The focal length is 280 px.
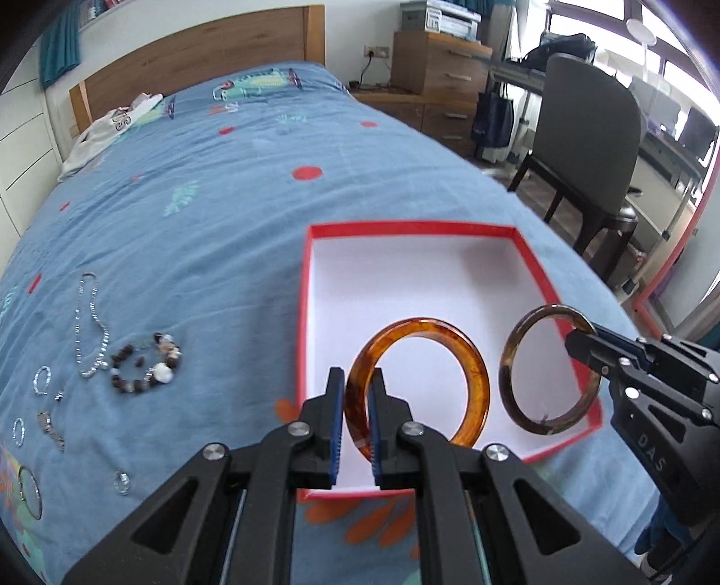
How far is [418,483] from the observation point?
0.206 ft

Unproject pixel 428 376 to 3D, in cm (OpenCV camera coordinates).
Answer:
(5.2, 5.4, 19.1)

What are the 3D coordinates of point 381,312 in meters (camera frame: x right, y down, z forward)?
(0.020, 0.008, 0.223)

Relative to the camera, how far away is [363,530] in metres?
0.127

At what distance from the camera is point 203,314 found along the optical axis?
215 millimetres

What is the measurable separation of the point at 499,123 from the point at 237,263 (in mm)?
1605

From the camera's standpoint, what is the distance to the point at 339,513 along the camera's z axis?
135mm

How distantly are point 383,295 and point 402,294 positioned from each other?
0.017 m

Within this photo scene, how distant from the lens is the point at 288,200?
1.051 ft

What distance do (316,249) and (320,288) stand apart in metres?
0.037

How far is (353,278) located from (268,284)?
7.6cm

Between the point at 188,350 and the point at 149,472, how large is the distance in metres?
0.106

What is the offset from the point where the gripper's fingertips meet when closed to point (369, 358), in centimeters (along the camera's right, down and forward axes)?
(0.6, -1.1, -1.3)

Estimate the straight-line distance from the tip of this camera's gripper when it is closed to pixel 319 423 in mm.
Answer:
51

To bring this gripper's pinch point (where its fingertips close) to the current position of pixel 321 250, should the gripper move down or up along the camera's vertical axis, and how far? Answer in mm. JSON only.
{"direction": "up", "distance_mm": 82}

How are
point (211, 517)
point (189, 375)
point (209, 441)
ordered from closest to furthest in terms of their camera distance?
point (211, 517) < point (209, 441) < point (189, 375)

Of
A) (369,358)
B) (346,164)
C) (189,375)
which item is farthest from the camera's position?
(346,164)

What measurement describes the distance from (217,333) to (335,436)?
6.60 inches

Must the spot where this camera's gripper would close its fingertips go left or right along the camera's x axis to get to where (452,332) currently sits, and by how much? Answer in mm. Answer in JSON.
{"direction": "right", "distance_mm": 46}

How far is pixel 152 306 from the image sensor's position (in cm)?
21.6

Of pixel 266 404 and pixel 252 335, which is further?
pixel 252 335

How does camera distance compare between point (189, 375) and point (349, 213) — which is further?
point (349, 213)

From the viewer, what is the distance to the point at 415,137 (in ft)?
1.717

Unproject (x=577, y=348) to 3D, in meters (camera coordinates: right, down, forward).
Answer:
(0.137, 0.028, 0.129)

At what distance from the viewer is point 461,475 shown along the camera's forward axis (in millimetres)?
62

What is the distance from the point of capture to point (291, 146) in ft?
1.451

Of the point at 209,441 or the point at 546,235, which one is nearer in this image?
the point at 209,441
